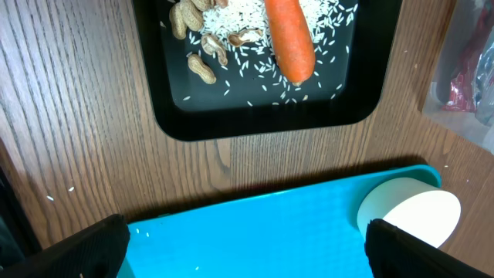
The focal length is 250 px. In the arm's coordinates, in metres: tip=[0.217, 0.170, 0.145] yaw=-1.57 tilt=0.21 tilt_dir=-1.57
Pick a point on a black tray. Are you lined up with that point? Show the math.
Black tray: at (214, 116)
Where the gripper would land: (212, 105)
Error right in the image: about 0.001 m
Error up in the image: about -0.009 m
Image right, in the arm's axes = (cos(yaw), sin(yaw)) = (cos(-1.57), sin(-1.57)) = (0.001, -1.000)
Image up, in the arm's axes = (-sin(yaw), cos(yaw)) = (1.000, 0.001)
Move = error right * image right + error up * image up = 0.001 * (0.001, -1.000) + (-0.009) * (1.000, 0.001) = (-0.009, -0.001) m
Goal = tip + move = (0.217, 0.170) + (-0.009, -0.001) = (0.208, 0.169) m
Distance to move = sqrt((-0.009)^2 + (-0.001)^2) = 0.009 m
Lined up (within 0.02 m)? 0.009 < 0.02, so yes
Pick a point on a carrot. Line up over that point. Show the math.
Carrot: at (290, 34)
Where the gripper would land: (212, 105)
Error right in the image: about 0.059 m
Error up in the image: about 0.062 m
Image right, in the arm's axes = (cos(yaw), sin(yaw)) = (cos(-1.57), sin(-1.57)) = (0.001, -1.000)
Image up, in the arm's axes = (-sin(yaw), cos(yaw)) = (1.000, 0.001)
Move = error right * image right + error up * image up = 0.059 * (0.001, -1.000) + 0.062 * (1.000, 0.001) = (0.062, -0.059) m
Goal = tip + move = (0.217, 0.170) + (0.062, -0.059) = (0.279, 0.111) m
Distance to move = sqrt(0.062^2 + (-0.059)^2) = 0.086 m
Already lined up (within 0.02 m)? 0.086 >= 0.02, so no
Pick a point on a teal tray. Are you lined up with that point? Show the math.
Teal tray: at (283, 234)
Where the gripper would land: (212, 105)
Error right in the image: about 0.081 m
Error up in the image: about -0.178 m
Image right, in the arm's axes = (cos(yaw), sin(yaw)) = (cos(-1.57), sin(-1.57)) = (0.001, -1.000)
Image up, in the arm's axes = (-sin(yaw), cos(yaw)) = (1.000, 0.001)
Move = error right * image right + error up * image up = 0.081 * (0.001, -1.000) + (-0.178) * (1.000, 0.001) = (-0.178, -0.081) m
Goal = tip + move = (0.217, 0.170) + (-0.178, -0.081) = (0.039, 0.089) m
Distance to move = sqrt((-0.178)^2 + (-0.081)^2) = 0.196 m
Lined up (within 0.02 m)? 0.196 >= 0.02, so no
